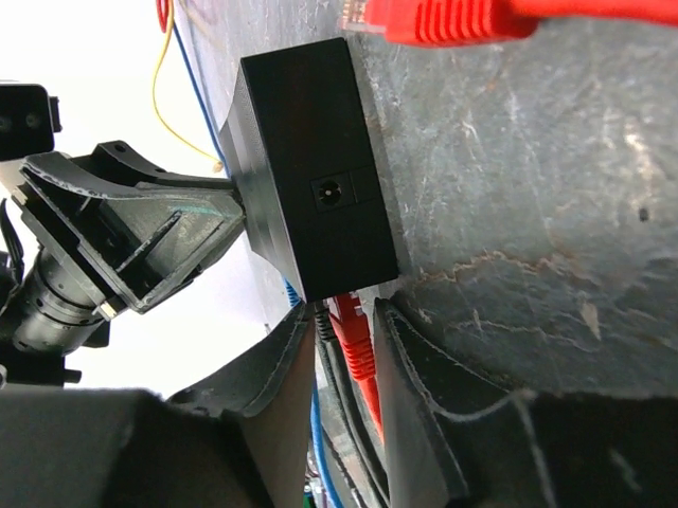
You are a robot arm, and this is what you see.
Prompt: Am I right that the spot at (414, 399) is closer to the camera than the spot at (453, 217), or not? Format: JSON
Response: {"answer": true}

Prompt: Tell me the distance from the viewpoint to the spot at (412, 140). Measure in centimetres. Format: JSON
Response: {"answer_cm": 10.0}

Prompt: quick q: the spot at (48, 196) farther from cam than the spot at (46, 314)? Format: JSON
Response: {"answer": false}

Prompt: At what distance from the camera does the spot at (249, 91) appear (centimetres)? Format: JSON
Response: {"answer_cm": 11.7}

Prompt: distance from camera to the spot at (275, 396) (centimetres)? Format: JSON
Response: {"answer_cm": 7.4}

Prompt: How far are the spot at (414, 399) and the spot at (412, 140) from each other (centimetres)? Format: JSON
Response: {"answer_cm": 5.6}

